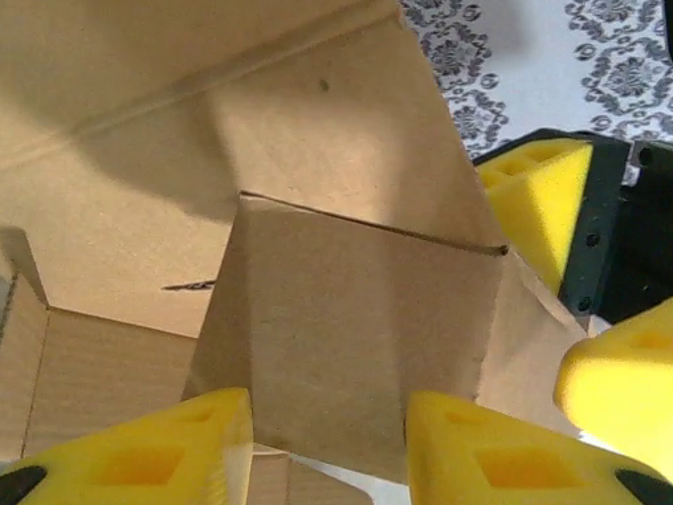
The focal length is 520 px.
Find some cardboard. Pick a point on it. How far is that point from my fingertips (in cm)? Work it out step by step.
Where the fingertips would meet: at (328, 416), depth ≈ 9.4 cm
Cardboard: at (339, 314), depth ≈ 9.6 cm
Ahead = object depth - fingertip depth = 9.6 - 9.4 = 0.2 cm
Right of the fingertips ≈ 0.2 cm
Down from the fingertips ≈ -1.8 cm
Distance = √(ahead² + right² + down²) = √(0.2² + 0.2² + (-1.8)²) = 1.8 cm
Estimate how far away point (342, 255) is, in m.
0.097
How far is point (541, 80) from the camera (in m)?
0.432
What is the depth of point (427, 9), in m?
0.452
